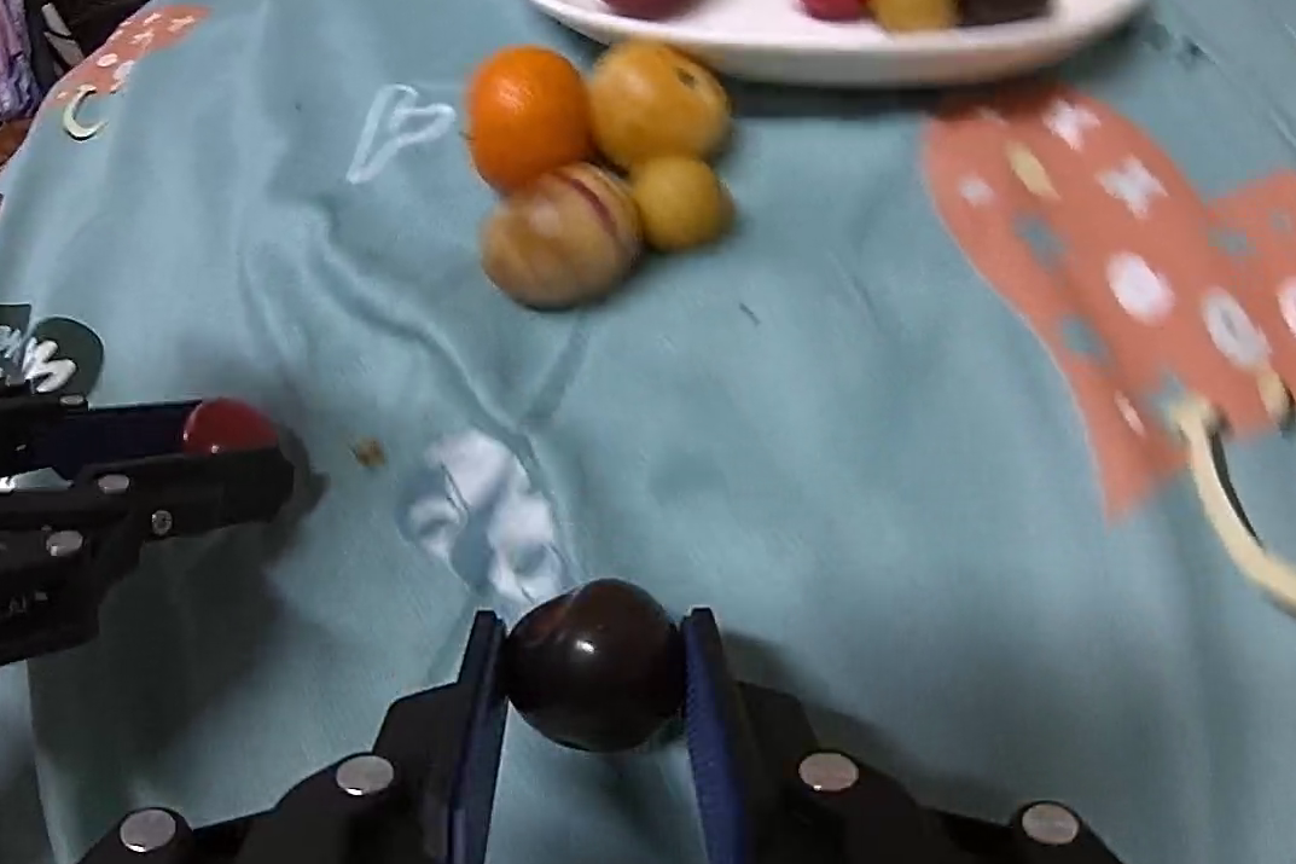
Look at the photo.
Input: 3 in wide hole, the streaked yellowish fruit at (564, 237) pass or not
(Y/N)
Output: Y
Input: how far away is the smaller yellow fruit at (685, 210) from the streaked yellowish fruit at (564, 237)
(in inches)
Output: Around 1.3 in
